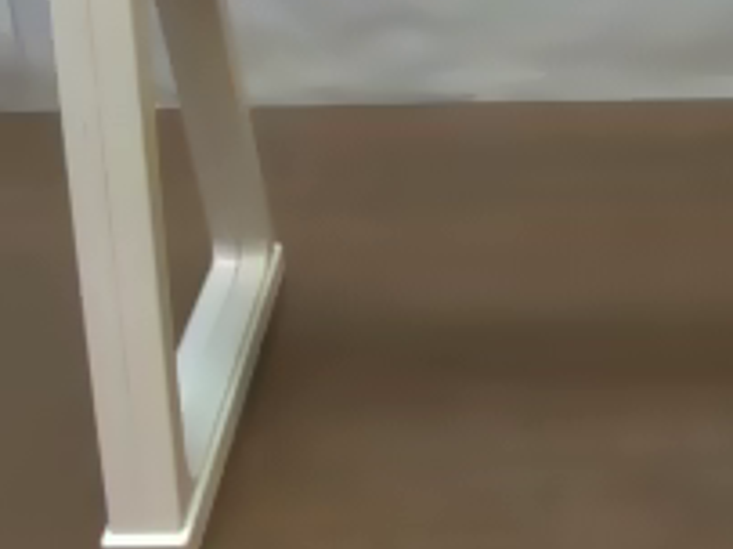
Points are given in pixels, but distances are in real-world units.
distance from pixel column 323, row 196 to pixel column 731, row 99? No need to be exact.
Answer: The distance is about 231 millimetres.
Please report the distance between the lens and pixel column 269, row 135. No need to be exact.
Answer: The depth is 609 millimetres.
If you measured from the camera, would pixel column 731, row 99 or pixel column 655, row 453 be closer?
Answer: pixel column 655, row 453
